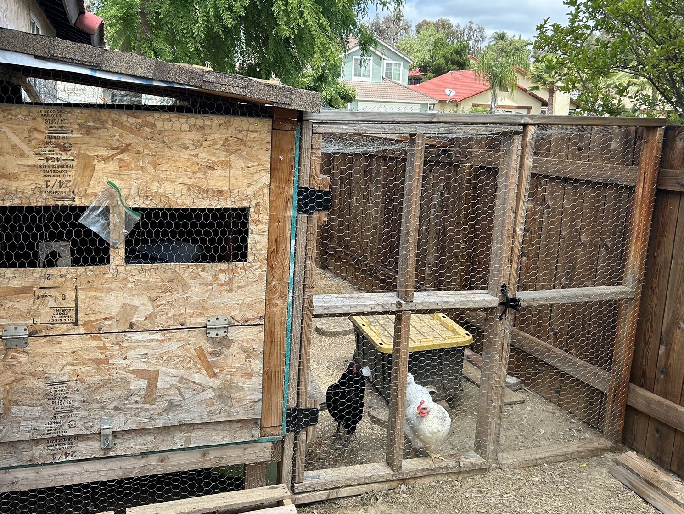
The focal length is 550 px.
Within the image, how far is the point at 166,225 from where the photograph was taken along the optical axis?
2846mm

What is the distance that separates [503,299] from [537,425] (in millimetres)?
1364

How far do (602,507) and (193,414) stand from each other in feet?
7.39

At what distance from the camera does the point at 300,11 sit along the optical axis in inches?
328

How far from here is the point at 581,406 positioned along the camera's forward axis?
406 cm

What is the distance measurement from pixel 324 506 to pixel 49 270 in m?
1.82

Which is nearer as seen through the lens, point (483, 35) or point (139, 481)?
point (139, 481)

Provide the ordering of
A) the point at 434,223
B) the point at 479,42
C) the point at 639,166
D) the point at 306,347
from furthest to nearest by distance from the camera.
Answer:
the point at 479,42, the point at 434,223, the point at 639,166, the point at 306,347

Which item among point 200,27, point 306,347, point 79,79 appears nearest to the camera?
point 79,79

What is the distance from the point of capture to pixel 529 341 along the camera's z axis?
4.46 m

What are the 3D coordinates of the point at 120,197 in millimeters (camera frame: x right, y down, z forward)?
(-897, -243, 2204)

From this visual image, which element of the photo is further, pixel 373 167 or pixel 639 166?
pixel 373 167

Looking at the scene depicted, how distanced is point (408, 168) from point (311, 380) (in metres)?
1.32

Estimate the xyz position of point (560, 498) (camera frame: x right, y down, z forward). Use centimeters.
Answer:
(120, 133, 316)

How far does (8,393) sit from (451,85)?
3066cm

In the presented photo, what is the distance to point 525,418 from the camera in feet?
13.4

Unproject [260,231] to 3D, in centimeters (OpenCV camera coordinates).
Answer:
(-37, -12, 247)

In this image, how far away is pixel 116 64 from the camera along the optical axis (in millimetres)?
1912

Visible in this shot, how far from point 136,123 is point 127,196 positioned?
0.29 m

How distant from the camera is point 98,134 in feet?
7.00

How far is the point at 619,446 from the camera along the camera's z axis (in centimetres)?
370

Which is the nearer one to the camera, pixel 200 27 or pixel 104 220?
pixel 104 220

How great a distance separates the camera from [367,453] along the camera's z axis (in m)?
3.50
